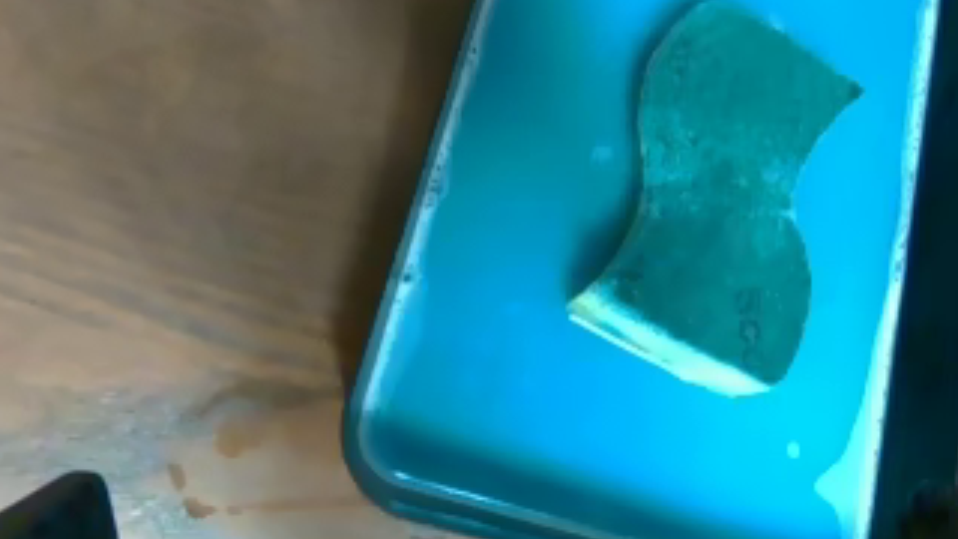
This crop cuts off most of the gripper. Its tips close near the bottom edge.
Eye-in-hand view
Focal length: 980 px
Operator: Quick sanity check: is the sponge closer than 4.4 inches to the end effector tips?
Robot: no
